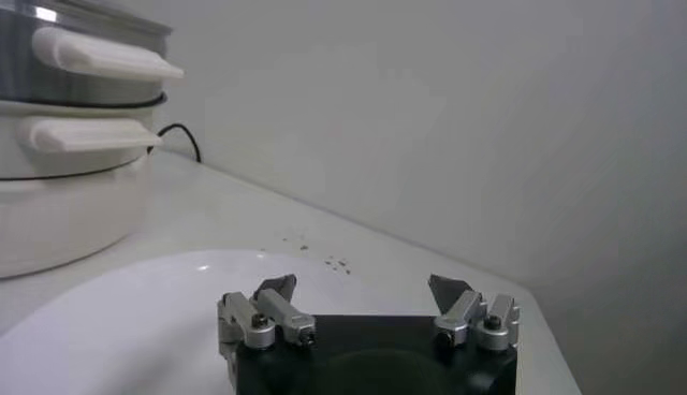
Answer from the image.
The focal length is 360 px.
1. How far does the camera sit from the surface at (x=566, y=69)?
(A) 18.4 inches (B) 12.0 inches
(A) 18.4 inches
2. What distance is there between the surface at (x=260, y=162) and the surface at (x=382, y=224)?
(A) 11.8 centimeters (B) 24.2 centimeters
(B) 24.2 centimeters
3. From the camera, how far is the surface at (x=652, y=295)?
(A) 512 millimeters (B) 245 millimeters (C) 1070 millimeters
(A) 512 millimeters
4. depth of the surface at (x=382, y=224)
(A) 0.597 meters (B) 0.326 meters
(A) 0.597 meters
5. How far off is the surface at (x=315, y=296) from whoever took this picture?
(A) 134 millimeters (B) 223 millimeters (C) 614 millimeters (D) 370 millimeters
(D) 370 millimeters
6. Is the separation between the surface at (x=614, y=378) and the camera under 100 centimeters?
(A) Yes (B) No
(A) Yes
